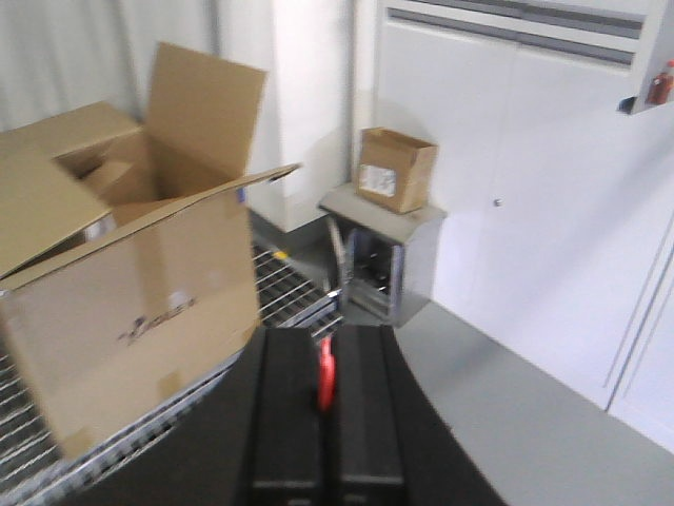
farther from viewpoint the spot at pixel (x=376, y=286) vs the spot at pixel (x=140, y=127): The spot at pixel (x=376, y=286).
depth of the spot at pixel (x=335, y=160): 1.85 meters.
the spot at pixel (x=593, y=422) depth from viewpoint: 1.33 meters.
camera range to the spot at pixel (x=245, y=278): 1.18 meters.
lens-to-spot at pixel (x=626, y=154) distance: 1.08 meters.
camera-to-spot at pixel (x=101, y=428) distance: 1.04 meters.
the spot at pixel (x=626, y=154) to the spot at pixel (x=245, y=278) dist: 0.85 meters.
